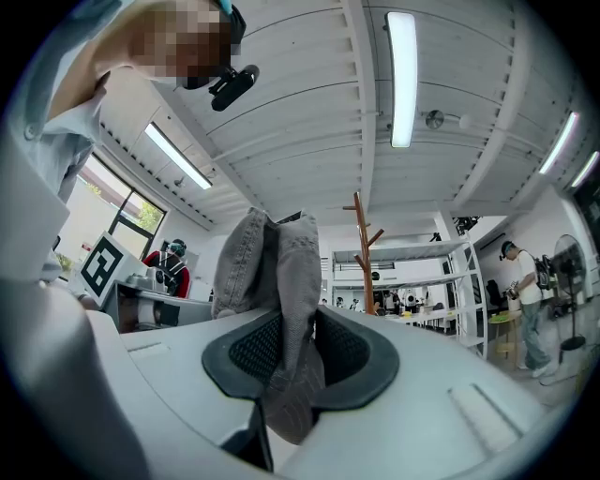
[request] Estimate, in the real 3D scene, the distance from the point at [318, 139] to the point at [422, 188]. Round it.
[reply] 6 ft.
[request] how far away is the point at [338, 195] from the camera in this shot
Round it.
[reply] 8 ft.
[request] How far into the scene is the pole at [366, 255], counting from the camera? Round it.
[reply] 2 ft.
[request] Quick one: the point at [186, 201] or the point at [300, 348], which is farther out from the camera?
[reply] The point at [186, 201].
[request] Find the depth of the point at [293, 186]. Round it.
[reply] 7 ft.
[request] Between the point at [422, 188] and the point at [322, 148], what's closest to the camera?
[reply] The point at [322, 148].
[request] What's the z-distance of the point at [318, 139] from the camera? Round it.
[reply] 5 ft.
